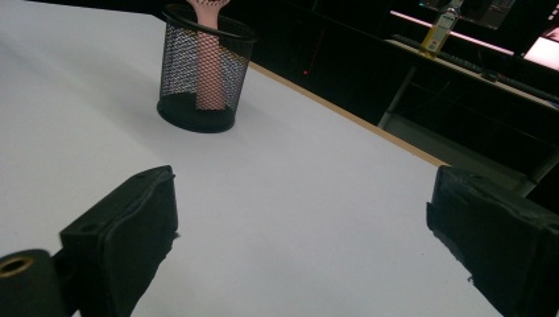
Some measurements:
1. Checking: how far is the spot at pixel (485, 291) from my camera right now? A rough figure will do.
Approximately 7 cm.
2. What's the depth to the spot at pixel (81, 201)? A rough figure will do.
It's 18 cm away.
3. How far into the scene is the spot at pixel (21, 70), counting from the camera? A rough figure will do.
28 cm, roughly.
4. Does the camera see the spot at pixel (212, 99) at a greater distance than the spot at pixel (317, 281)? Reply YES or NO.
YES
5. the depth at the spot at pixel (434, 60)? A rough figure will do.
It's roughly 108 cm from the lens.
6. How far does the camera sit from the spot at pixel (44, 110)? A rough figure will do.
Approximately 24 cm.
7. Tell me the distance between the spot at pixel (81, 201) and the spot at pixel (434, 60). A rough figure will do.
They're about 122 cm apart.
